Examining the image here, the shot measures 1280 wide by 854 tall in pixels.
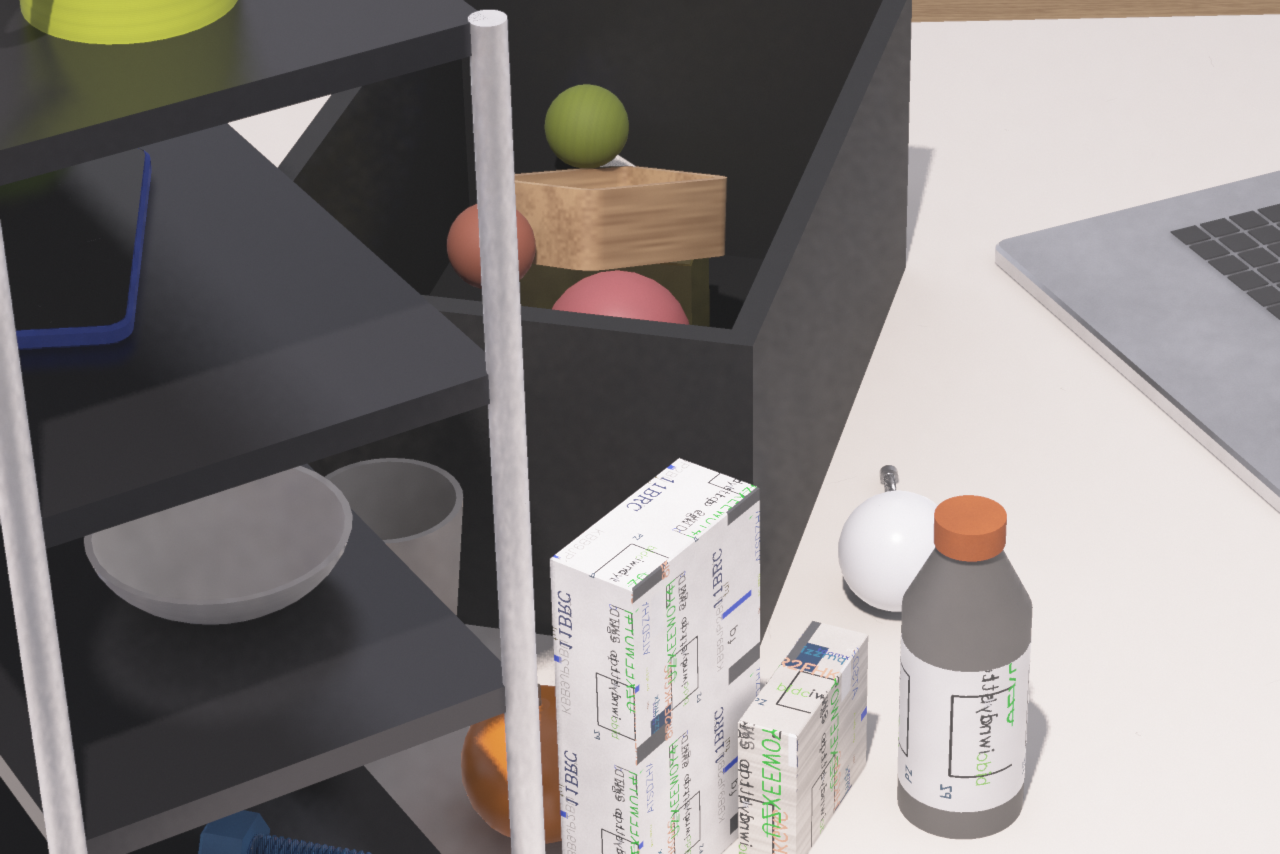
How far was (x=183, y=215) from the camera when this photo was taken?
132.7cm

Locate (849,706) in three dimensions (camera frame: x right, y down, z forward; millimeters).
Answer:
(90, 120, 1452)

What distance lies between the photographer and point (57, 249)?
1289 millimetres

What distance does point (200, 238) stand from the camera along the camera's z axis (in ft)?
4.301

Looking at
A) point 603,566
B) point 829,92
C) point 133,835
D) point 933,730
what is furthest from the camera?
point 829,92

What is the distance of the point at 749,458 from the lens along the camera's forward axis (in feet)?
4.926

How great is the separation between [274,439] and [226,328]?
82 mm

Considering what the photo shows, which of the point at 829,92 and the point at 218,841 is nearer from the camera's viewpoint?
the point at 218,841

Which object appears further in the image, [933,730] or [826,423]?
[826,423]

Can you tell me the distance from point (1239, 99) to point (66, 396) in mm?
1018

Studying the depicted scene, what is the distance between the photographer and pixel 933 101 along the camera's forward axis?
2044 millimetres

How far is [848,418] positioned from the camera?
1.739m

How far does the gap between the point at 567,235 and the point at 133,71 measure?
52.5 centimetres

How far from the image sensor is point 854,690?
1.454m

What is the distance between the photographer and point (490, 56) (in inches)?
45.23

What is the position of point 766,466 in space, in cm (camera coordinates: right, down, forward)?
(5.7, 1.8, 153.4)

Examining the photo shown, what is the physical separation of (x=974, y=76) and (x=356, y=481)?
694 millimetres

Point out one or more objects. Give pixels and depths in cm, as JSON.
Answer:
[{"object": "box", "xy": [657, 665], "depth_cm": 134.7}, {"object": "bolt", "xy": [889, 477], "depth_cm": 167.7}]
